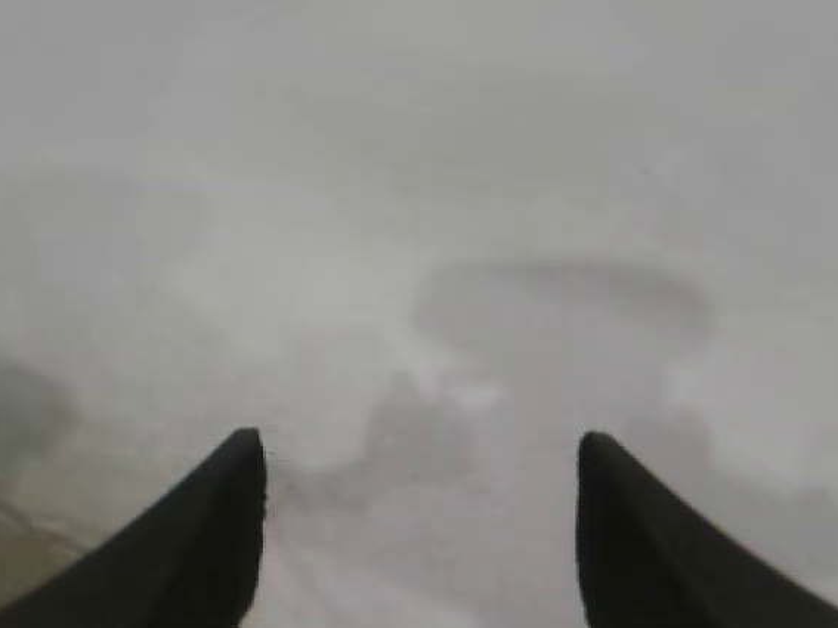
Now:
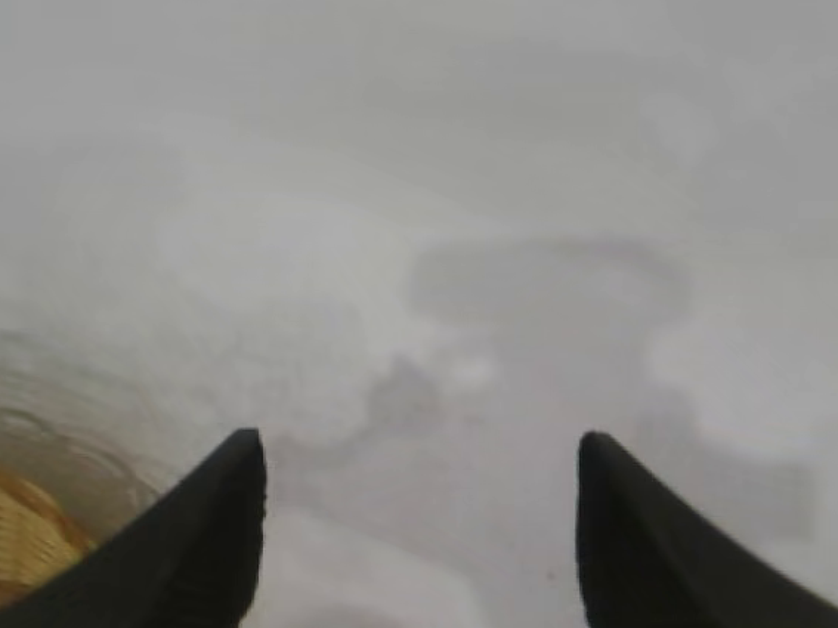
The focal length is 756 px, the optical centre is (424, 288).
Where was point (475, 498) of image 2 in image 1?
[473, 573]
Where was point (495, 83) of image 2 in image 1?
[481, 133]
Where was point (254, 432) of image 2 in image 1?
on the gripper
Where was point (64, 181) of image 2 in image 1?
[41, 245]
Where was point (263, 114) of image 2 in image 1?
[244, 171]
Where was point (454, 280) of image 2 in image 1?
[444, 338]
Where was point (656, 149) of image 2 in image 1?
[651, 198]
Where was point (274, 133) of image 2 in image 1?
[255, 191]
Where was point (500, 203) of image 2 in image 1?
[489, 257]
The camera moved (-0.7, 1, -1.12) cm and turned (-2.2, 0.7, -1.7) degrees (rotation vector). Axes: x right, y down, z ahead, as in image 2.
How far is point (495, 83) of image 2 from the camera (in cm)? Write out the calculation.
Match in image 1: (481, 133)
Lens distortion: small
Corrected for the turn = (481, 133) rotated by (2.2, -0.7, 1.7) degrees = (477, 104)
Parallax in y = 104 − 83 = 21 px
Pixels from centre = 104 − 288 = -184 px
Depth = (focal length × move down − pixels from centre × move ahead) ÷ parallax = (756 × 1 − (-184) × (-1.12)) ÷ 21 = (756 − 206.08) ÷ 21 = 549.92 ÷ 21 = 26.2 cm
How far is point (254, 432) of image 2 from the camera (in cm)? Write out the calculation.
Match in image 1: it moves with the camera, so can't triangulate
Depth by eye ≈ 26.8 cm
